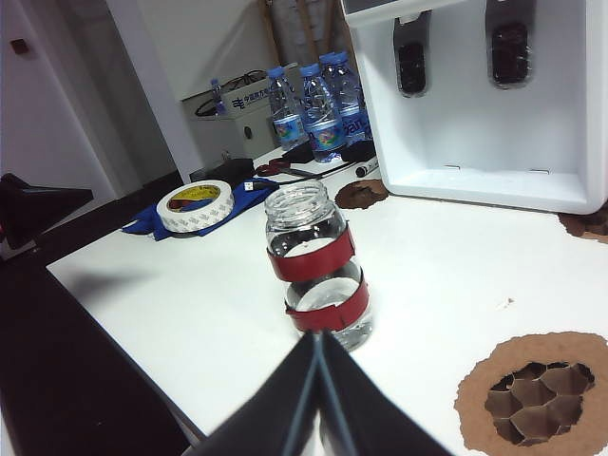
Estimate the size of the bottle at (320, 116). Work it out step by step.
True size: about 16.0 cm
Edge pixels: (304, 66), (334, 157)
Size in pixels = sqrt((334 - 304)^2 + (157 - 66)^2) = 96 px
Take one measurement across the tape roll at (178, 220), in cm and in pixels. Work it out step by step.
True size: about 10.9 cm
Edge pixels: (161, 217), (231, 194)
Size in pixels = sqrt((231 - 161)^2 + (217 - 194)^2) = 74 px
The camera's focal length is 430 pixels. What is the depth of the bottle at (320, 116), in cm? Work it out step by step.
Distance from the camera = focal length * true size / size in pixels = 430 * 16.0 / 96 = 71.7 cm
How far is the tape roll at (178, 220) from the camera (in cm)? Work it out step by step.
Distance from the camera = focal length * true size / size in pixels = 430 * 10.9 / 74 = 63.3 cm
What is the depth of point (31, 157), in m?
3.645
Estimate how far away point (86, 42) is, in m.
3.775
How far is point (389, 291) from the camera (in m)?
0.386
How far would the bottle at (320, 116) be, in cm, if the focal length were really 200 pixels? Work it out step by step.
Distance from the camera = focal length * true size / size in pixels = 200 * 16.0 / 96 = 33.3 cm
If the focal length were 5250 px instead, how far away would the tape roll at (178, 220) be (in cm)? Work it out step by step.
Distance from the camera = focal length * true size / size in pixels = 5250 * 10.9 / 74 = 773.3 cm
